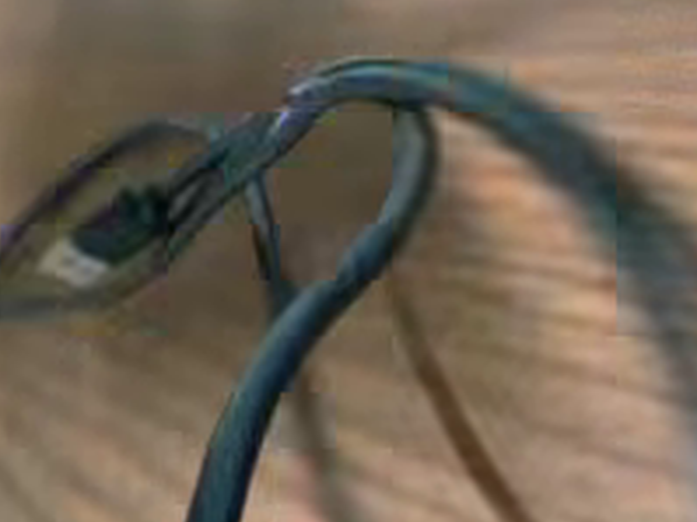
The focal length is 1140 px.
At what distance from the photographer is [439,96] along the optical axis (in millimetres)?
233

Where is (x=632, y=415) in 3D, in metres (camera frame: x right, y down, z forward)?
(0.045, 0.025, 0.195)

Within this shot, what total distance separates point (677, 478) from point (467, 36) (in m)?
0.093

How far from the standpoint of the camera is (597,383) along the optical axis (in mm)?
200

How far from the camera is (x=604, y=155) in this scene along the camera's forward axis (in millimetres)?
206

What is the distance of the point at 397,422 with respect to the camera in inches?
8.96

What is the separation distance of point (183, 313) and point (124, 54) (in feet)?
0.272

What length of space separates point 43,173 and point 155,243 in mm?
66

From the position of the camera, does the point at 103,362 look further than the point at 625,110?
Yes

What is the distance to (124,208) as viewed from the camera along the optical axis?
0.300 m

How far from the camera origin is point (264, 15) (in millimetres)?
274

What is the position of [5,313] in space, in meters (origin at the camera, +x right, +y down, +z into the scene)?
(-0.105, 0.016, 0.337)

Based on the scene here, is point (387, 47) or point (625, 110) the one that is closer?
point (625, 110)

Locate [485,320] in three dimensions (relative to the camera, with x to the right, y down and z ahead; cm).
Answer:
(2.4, 1.1, 21.7)

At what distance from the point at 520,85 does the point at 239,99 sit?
0.263ft

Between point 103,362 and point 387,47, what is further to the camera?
point 103,362

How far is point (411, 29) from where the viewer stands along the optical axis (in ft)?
0.792

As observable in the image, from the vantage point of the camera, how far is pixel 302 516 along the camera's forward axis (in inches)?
9.45

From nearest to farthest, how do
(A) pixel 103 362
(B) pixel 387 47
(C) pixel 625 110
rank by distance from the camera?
1. (C) pixel 625 110
2. (B) pixel 387 47
3. (A) pixel 103 362

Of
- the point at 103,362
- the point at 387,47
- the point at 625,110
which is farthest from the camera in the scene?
the point at 103,362

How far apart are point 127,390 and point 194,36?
93 millimetres

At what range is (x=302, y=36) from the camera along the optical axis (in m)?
0.264

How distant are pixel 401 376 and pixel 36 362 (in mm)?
135
